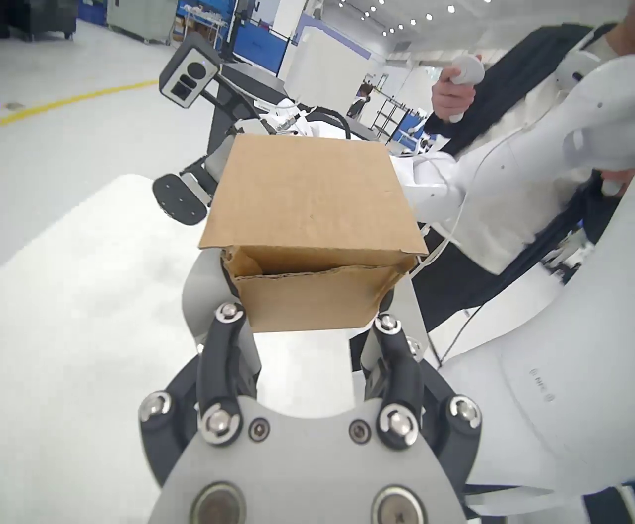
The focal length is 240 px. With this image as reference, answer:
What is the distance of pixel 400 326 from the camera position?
0.281 ft

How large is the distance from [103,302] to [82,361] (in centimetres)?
9.4

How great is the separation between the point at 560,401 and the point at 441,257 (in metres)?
0.458

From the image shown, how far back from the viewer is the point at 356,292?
11.3 cm

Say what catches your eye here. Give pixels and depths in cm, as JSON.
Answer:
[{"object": "white tabletop", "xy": [74, 297], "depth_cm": 33.7}]

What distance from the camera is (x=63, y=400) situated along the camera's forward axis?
0.259 meters

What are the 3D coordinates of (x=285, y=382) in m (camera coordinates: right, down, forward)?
(-0.041, 0.197, 0.391)

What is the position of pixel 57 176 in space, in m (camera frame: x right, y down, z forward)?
(-1.424, -0.494, 1.227)

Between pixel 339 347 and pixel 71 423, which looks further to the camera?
pixel 339 347

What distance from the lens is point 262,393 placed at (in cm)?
36.5

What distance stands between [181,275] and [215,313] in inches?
16.15

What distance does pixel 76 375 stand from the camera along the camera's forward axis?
280 millimetres

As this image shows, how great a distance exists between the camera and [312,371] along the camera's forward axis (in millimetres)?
423

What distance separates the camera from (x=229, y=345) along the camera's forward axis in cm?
7.9

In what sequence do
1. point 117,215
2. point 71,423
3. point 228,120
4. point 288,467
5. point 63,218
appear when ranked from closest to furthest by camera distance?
1. point 288,467
2. point 71,423
3. point 63,218
4. point 117,215
5. point 228,120

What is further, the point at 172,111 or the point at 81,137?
the point at 172,111

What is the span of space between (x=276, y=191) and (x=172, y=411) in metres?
0.088

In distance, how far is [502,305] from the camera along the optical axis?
274.0 cm
